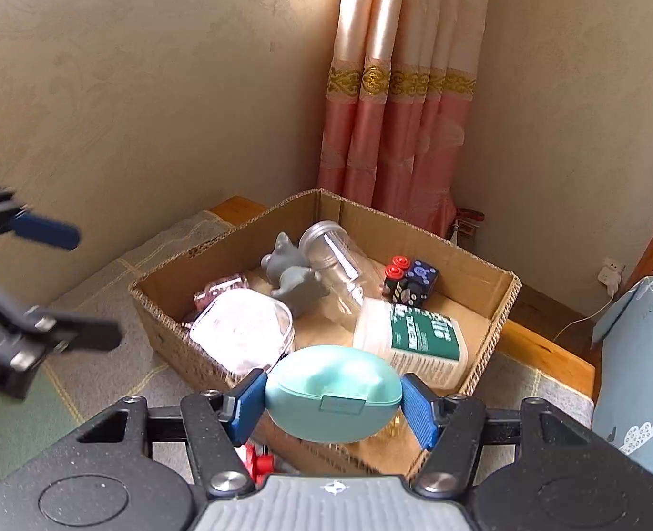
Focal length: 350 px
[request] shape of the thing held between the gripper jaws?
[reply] Rounded oval, like an egg
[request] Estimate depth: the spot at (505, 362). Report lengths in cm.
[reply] 32.0 cm
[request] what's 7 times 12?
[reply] It's 84
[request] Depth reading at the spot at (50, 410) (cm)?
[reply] 22.9 cm
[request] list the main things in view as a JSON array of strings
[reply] ["gripper", "cardboard box", "oval case", "clear bottle", "white jar with green label", "grey figurine", "curtain", "wall plug with cable", "table"]
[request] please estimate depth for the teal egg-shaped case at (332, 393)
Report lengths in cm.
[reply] 11.8 cm
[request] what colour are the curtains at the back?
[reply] The curtains are pink with a gold band.
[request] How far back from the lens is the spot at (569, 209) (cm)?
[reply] 100.8 cm
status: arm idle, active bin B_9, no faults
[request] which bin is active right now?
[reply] The active bin is B_9.
